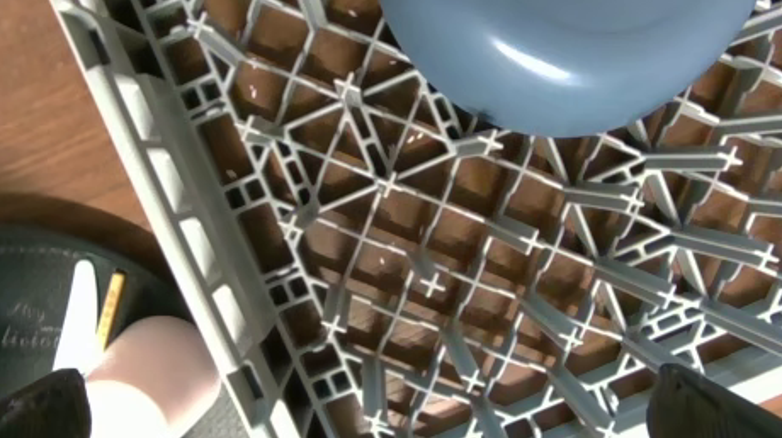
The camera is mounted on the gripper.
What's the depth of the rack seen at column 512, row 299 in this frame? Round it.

The depth is 14 inches.

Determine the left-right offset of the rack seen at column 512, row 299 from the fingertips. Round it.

4 inches to the right to line up with the rack seen at column 512, row 299.

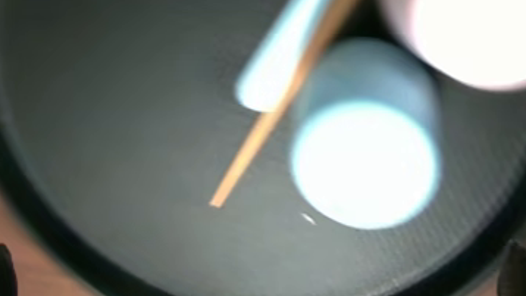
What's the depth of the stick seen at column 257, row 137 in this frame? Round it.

The depth is 11 inches.

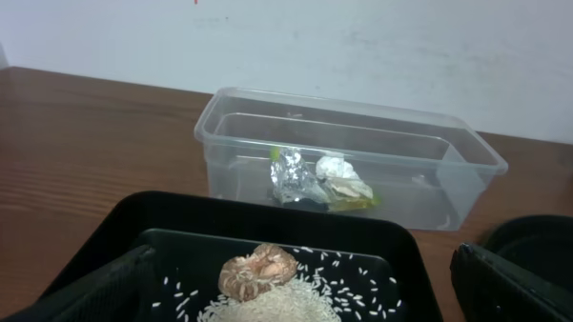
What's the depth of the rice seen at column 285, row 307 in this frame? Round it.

The depth is 10 inches.

